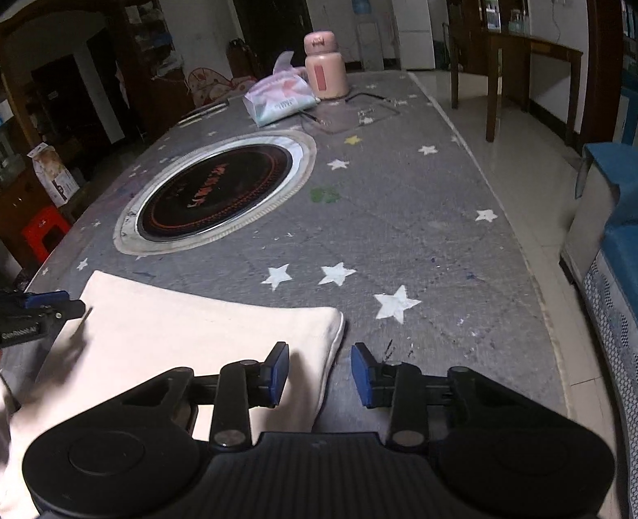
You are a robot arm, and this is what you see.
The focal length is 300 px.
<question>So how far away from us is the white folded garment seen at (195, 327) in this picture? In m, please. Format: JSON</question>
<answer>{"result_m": 0.202}</answer>
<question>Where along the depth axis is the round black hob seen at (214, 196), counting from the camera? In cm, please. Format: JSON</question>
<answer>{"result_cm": 36.2}</answer>
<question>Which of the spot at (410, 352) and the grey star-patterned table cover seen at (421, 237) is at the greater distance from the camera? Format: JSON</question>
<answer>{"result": "grey star-patterned table cover seen at (421, 237)"}</answer>
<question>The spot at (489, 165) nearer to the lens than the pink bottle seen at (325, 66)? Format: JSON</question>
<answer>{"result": false}</answer>
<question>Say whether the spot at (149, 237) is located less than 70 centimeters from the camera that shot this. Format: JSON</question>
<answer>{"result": true}</answer>
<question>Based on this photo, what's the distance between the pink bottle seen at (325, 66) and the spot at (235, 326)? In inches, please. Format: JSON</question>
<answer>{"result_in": 21.0}</answer>
